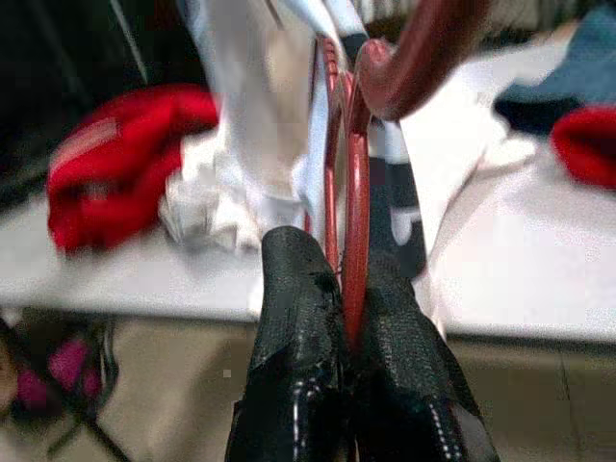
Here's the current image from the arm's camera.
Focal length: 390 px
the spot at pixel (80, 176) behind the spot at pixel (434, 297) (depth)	218mm.
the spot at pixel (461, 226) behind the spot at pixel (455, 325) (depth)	76mm.
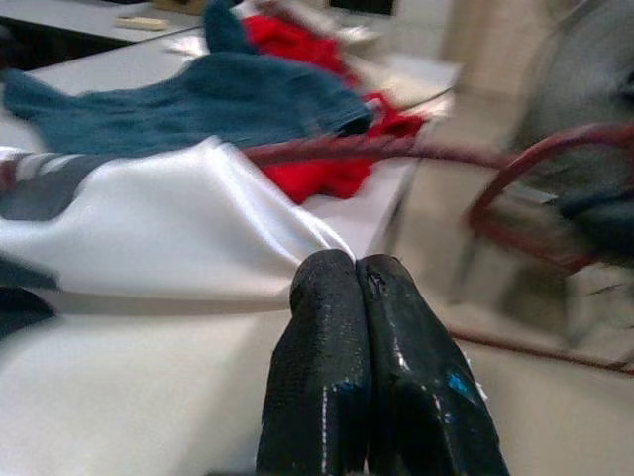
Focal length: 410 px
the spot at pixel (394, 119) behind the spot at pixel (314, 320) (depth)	496mm.
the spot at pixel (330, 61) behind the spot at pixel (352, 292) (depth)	573mm.
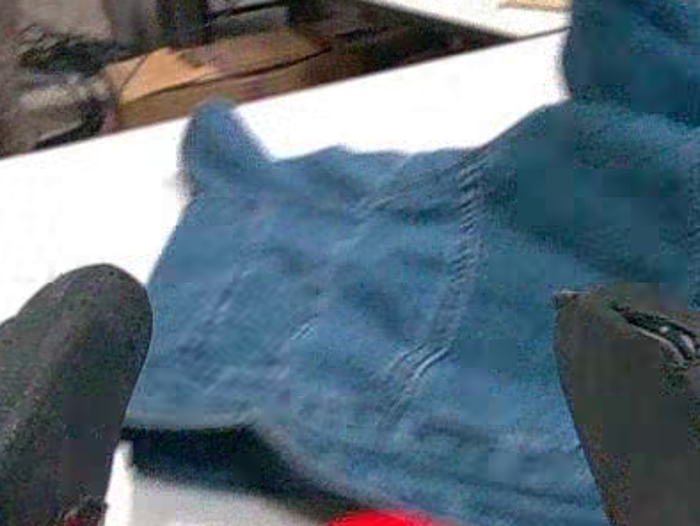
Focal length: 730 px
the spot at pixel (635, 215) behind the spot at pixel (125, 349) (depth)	179mm.
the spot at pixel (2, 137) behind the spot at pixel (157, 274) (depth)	800mm.
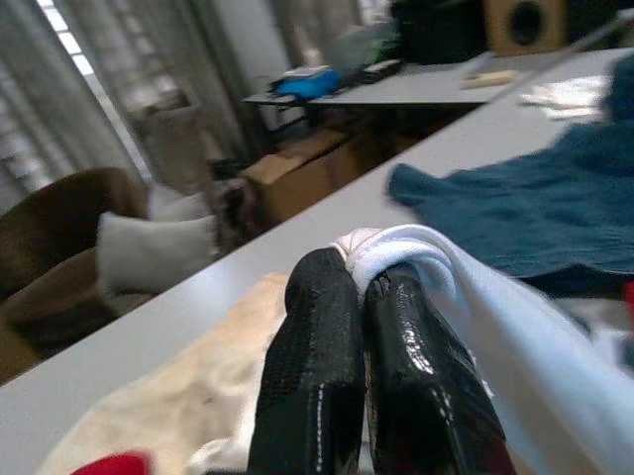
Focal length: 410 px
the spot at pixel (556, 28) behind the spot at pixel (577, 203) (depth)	559mm.
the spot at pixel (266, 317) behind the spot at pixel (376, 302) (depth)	382mm.
